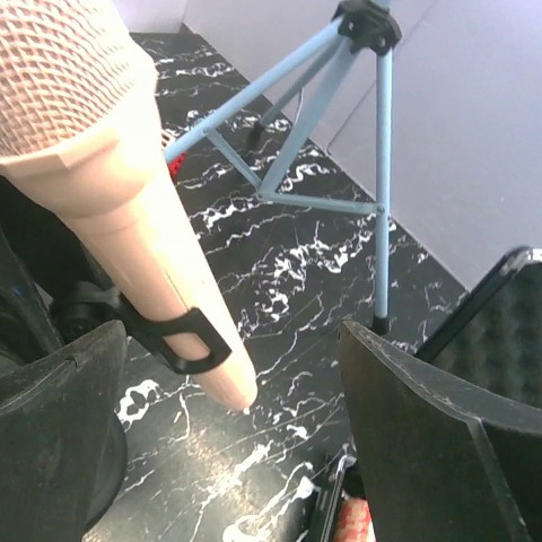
1. Exchanging the pale microphone located at (x=46, y=84) with the stand leg located at (x=383, y=321), does the stand leg located at (x=383, y=321) travel toward the image's right or left side?
left
2. Would pushing the stand leg located at (x=383, y=321) to the right, as seen from the camera, move it toward the pale microphone located at (x=46, y=84)?
no
3. Towing the pale microphone located at (x=46, y=84) and the stand leg located at (x=383, y=321) away from the lens together, is the pale microphone located at (x=46, y=84) the trailing one?
yes
